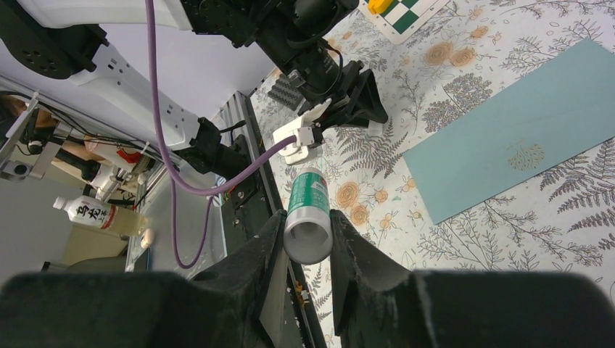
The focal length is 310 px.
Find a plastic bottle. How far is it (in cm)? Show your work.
Pixel: (93, 213)
Edges: (96, 227), (103, 202)
Apparent size = sqrt((103 - 96)^2 + (227 - 202)^2) = 26 px
True size ≈ 7.2 cm
Distance from the camera = focal length * true size / apparent size = 310 * 7.2 / 26 = 85.8 cm
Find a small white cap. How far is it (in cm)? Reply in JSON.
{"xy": [60, 201], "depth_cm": 83.0}
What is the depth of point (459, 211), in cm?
33.2
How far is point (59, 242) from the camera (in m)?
2.127
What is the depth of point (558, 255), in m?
0.263
